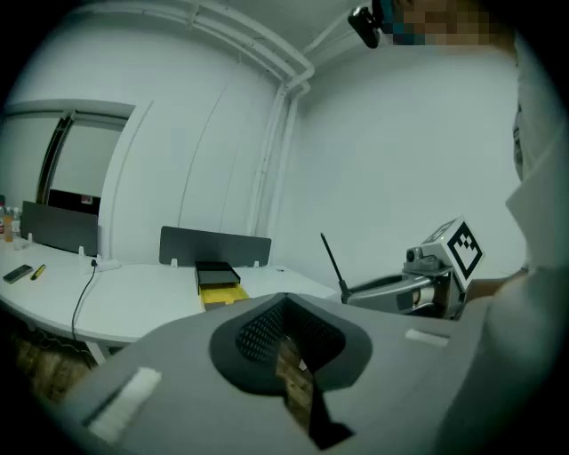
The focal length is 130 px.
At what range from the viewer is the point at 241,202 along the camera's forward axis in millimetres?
1075

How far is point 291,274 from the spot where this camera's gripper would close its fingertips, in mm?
1037

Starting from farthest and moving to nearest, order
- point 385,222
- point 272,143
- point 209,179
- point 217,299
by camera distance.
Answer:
point 272,143 > point 209,179 > point 385,222 > point 217,299

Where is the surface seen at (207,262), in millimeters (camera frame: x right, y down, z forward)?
(-458, 213, 723)

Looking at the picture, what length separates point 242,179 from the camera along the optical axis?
1059mm

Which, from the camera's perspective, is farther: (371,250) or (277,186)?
(277,186)

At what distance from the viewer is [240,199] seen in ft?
3.512

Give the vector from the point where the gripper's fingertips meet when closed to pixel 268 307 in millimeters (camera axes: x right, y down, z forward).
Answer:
(-18, 0, -30)

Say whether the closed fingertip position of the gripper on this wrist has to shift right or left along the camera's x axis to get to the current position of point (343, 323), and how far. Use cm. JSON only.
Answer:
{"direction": "right", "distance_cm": 2.1}

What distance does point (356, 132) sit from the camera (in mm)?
960

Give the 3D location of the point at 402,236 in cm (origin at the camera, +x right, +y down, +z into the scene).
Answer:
(71.0, 6.0, 65.6)

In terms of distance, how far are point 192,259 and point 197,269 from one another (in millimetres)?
207

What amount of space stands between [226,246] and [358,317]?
3.152ft

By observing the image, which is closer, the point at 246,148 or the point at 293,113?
the point at 246,148

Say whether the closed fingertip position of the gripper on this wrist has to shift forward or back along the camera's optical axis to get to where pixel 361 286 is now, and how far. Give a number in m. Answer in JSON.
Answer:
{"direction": "forward", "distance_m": 0.055}

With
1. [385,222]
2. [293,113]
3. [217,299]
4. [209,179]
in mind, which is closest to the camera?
[217,299]

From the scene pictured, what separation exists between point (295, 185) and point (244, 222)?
68.7 centimetres

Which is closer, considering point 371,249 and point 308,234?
point 371,249

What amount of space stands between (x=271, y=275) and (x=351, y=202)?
0.816m

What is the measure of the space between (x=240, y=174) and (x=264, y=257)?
72.5 centimetres

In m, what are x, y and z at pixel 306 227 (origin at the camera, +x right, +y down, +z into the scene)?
(0.202, 0.009, 1.227)

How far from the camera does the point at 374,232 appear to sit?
790 millimetres

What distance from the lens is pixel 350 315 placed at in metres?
0.061

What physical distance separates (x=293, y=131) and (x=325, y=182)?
827 millimetres

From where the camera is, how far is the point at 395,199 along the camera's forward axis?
2.334 ft

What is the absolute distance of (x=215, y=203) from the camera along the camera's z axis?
0.945m

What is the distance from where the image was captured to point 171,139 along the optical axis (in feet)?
2.203
